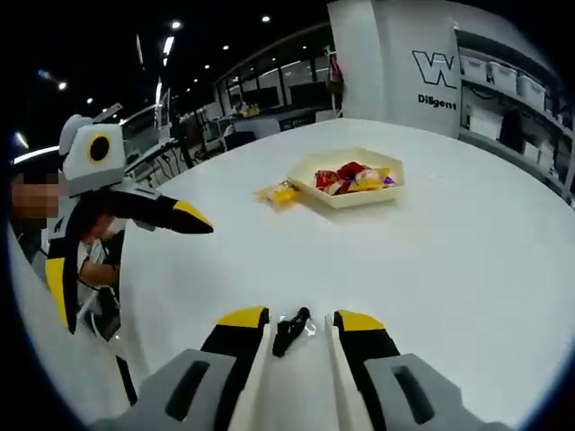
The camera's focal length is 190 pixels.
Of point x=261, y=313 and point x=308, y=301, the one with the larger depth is point x=308, y=301.
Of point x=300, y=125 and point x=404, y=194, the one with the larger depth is point x=300, y=125.
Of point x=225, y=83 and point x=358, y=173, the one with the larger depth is point x=225, y=83.
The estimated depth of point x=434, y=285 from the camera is 15.2 cm.
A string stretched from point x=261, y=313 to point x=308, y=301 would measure 8.3 cm.
